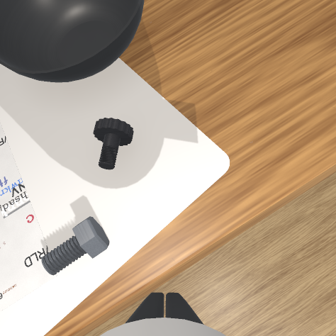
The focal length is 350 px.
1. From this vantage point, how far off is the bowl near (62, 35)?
447 millimeters
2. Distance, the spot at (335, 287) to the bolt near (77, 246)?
779 millimeters
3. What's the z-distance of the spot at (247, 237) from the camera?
961 millimeters
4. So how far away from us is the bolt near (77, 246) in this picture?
303 millimeters
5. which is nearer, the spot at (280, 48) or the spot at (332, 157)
the spot at (332, 157)
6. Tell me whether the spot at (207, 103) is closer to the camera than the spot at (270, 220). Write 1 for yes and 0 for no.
1
